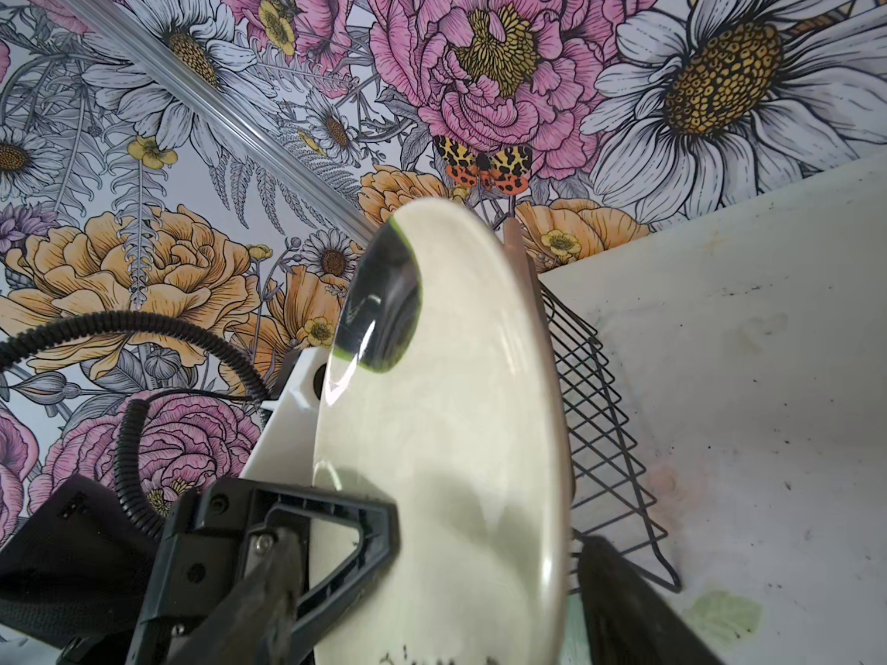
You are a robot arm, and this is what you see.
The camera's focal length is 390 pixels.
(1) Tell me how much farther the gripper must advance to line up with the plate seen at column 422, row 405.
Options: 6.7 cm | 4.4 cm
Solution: 4.4 cm
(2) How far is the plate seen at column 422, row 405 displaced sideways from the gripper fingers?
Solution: left 0.4 cm
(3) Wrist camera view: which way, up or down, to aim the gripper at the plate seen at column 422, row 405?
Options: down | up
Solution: up
